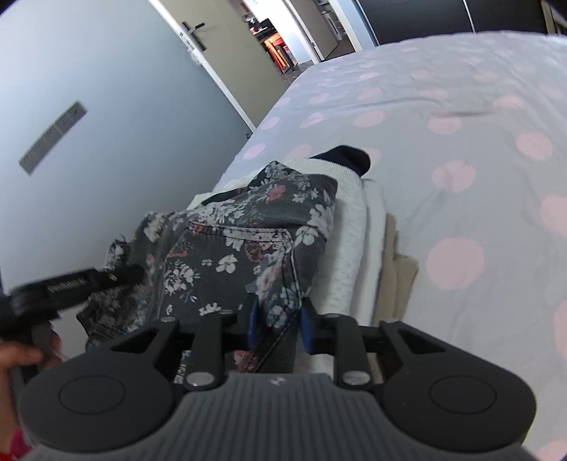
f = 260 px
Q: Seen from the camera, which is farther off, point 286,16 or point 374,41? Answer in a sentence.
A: Point 286,16 is farther.
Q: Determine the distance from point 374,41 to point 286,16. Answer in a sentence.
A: I get 4.8 feet.
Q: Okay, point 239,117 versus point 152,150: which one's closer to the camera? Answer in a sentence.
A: Point 152,150 is closest.
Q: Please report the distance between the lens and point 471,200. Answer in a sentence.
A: Point 471,200 sits about 0.9 feet away.
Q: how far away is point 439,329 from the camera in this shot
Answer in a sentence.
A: The depth is 0.7 feet.
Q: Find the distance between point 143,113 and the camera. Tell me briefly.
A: Somewhere near 3.8 feet.
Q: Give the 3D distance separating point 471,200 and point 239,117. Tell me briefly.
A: About 5.5 feet.
